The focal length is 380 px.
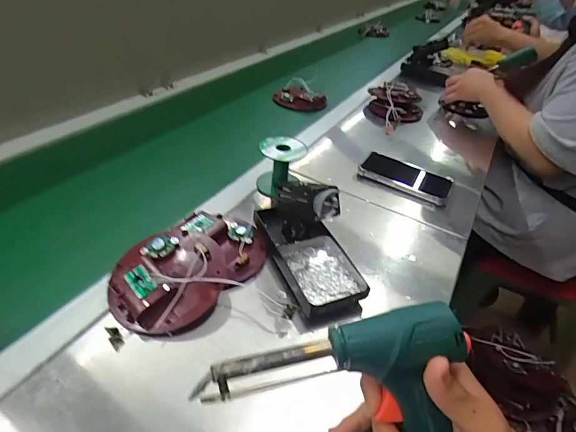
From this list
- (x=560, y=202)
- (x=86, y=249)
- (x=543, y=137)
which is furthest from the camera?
(x=560, y=202)

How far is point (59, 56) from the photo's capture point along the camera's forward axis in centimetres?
95.4

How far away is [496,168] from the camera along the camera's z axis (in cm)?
85.9

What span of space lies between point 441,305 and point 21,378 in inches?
13.65

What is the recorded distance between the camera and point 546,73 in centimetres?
73.1

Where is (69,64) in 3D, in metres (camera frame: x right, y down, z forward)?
(-0.559, -0.387, 0.969)

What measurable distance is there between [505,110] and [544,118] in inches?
6.13

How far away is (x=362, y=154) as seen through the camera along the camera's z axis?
170.2 centimetres

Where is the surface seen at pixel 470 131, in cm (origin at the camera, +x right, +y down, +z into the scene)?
(43.3, -20.1, 90.3)

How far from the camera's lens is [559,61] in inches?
27.88

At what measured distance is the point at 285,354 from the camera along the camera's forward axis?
25.7 cm

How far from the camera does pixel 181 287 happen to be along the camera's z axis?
0.384 metres

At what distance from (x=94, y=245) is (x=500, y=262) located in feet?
2.944

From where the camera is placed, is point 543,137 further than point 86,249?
Yes

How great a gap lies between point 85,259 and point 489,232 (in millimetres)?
830

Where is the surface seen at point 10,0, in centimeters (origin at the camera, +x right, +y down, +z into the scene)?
(-64.2, -49.9, 88.0)

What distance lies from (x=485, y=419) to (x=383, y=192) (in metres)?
0.401

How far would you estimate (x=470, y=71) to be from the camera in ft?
2.796

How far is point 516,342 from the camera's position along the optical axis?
78.7 cm

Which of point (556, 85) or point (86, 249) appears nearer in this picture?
point (86, 249)

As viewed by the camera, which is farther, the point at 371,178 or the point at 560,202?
the point at 560,202

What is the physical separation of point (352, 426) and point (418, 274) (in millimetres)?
324

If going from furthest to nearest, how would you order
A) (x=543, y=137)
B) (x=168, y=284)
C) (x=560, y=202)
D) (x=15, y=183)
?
(x=560, y=202) → (x=543, y=137) → (x=15, y=183) → (x=168, y=284)
